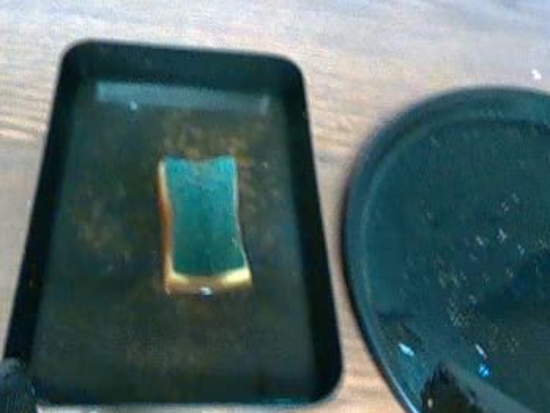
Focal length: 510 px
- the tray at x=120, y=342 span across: 19.1 centimeters.
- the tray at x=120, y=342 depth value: 31.2 centimeters.
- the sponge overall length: 8.8 centimeters.
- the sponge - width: 4.9 centimeters.
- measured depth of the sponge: 34.1 centimeters.
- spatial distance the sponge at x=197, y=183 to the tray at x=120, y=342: 11.2 centimeters.
